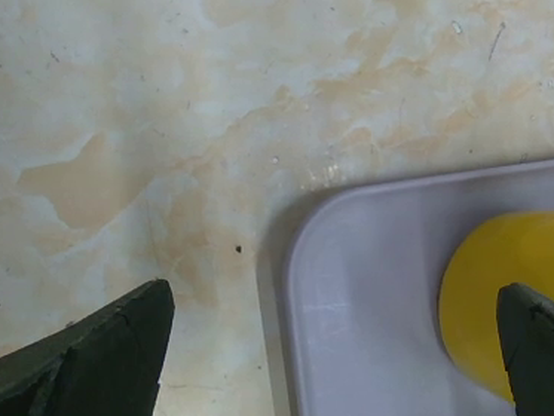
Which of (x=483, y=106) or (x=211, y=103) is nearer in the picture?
(x=211, y=103)

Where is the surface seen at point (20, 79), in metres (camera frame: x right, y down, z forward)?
(-0.084, -0.042, 0.199)

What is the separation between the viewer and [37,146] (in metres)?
0.202

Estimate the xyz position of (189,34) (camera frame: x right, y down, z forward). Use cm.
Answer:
(-3.1, -6.3, 21.6)

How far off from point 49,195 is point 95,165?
0.059 ft

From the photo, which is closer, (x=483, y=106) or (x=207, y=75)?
(x=207, y=75)

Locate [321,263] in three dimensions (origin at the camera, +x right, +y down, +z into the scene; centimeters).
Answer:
(1.8, 2.2, 23.1)

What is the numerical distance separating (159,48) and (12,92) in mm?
51

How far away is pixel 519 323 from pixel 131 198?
5.48 inches

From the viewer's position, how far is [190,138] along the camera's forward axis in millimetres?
217

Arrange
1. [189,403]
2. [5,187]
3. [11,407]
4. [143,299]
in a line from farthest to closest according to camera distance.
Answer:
[189,403] > [5,187] > [143,299] > [11,407]

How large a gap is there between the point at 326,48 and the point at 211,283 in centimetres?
10.2

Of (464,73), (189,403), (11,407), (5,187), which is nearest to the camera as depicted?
(11,407)

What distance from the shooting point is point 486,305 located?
0.693ft

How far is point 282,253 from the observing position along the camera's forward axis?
22.9 centimetres

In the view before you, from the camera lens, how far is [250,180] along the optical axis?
0.224 m

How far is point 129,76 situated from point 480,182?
6.00 inches

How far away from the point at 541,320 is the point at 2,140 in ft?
0.567

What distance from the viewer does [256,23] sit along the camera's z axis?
223 mm

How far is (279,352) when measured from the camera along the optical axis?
0.230 m

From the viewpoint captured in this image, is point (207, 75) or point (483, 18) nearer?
point (207, 75)

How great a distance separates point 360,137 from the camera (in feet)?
0.780

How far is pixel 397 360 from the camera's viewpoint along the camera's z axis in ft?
0.798
